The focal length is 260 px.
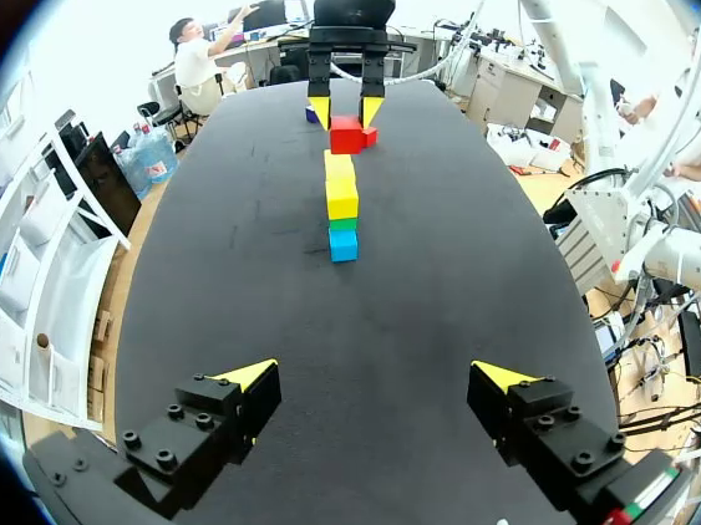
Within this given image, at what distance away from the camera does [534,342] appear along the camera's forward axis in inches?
10.04

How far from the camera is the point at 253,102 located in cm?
61.0

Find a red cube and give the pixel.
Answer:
(346, 136)

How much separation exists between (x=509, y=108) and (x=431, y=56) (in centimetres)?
122.2

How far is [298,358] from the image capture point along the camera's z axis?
257 millimetres

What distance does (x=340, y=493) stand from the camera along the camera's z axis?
0.179 meters

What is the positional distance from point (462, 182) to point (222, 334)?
0.429 metres

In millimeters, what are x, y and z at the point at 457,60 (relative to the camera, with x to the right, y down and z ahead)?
(958, -1946, 1786)

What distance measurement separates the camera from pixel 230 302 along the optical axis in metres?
0.291

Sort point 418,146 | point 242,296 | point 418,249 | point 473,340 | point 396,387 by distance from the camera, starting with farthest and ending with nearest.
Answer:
1. point 418,146
2. point 418,249
3. point 242,296
4. point 473,340
5. point 396,387

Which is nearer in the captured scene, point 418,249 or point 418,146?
point 418,249

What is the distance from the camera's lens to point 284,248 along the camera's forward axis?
33.3 centimetres

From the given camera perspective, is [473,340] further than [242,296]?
No

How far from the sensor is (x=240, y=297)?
295 millimetres

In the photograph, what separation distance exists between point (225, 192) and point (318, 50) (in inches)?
11.14

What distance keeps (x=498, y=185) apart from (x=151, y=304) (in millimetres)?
594

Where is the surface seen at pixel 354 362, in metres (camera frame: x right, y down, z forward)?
(0.003, 0.102, 0.255)

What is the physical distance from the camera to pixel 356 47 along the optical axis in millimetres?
198
